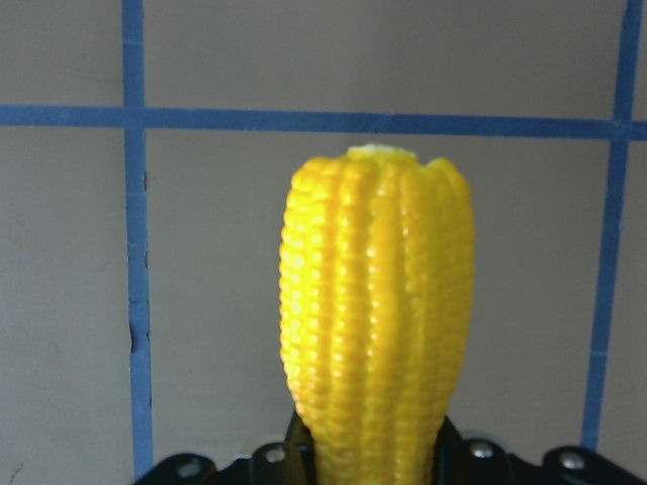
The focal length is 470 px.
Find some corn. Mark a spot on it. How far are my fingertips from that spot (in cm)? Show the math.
Where the fingertips would meet: at (362, 411), depth: about 16.0 cm
Corn: at (376, 268), depth: about 10.6 cm
Forward = object depth - fingertip depth = 10.6 - 16.0 = -5.4 cm
Right of the fingertips: about -0.1 cm
Down from the fingertips: about -5.2 cm
Total distance = sqrt(forward^2 + right^2 + down^2) = sqrt((-5.4)^2 + (-0.1)^2 + (-5.2)^2) = 7.5 cm
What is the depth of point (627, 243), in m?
0.240
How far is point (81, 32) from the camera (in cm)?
21.7
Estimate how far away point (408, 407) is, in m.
0.113
